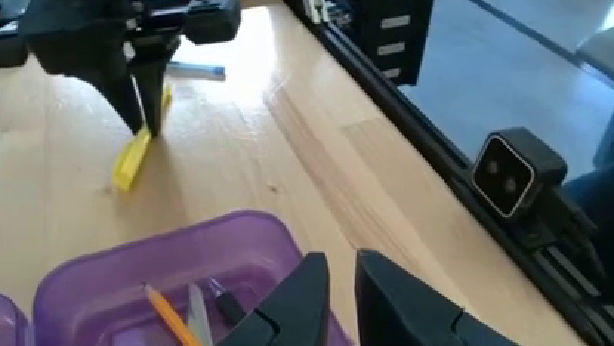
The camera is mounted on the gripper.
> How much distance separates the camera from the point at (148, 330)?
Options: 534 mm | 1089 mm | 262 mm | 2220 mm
262 mm
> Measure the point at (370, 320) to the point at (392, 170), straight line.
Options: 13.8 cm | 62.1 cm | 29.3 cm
29.3 cm
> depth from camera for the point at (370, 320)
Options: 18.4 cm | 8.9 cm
8.9 cm
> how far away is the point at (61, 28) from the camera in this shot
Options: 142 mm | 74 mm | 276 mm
276 mm
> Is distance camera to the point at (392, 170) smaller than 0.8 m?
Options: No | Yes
Yes
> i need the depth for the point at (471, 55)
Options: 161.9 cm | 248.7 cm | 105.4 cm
248.7 cm
